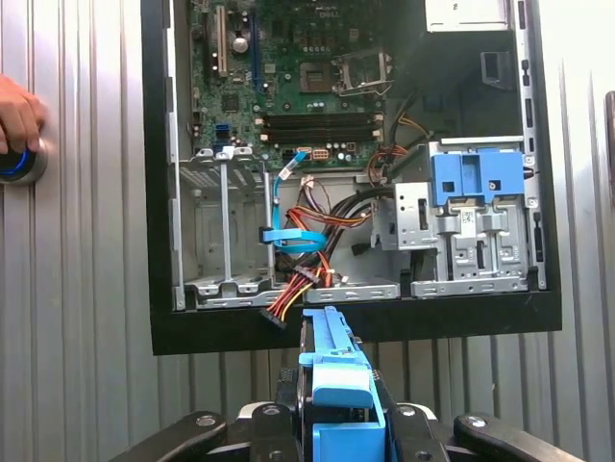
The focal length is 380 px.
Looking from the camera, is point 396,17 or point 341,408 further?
point 396,17

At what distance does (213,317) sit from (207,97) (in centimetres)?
29.7

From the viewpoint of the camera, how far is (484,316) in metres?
0.329

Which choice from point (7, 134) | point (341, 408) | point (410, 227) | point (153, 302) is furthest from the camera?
point (7, 134)

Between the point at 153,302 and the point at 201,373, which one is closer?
the point at 153,302

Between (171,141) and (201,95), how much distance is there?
0.589 ft

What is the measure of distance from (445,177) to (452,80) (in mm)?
194

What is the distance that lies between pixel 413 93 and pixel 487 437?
457 millimetres

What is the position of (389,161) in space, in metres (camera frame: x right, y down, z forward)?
(0.100, -0.091, 0.463)

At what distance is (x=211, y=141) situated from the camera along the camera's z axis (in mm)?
478

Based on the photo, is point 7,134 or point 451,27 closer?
point 451,27

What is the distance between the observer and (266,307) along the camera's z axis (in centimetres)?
32.5

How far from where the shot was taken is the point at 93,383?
1.580 feet

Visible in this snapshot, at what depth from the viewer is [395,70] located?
45.9 cm

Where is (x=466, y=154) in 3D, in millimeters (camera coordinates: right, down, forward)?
(142, -73, 337)

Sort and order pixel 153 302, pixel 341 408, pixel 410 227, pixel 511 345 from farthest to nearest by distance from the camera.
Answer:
pixel 511 345 → pixel 410 227 → pixel 153 302 → pixel 341 408

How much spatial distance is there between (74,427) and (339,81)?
557 millimetres

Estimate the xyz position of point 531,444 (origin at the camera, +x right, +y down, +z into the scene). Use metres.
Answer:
(0.056, 0.052, 0.094)

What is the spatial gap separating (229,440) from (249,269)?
0.390 metres

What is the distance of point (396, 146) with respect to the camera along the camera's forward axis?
1.491 ft

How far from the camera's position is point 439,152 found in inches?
13.56

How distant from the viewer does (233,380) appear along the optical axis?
19.33 inches

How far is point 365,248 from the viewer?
1.626ft
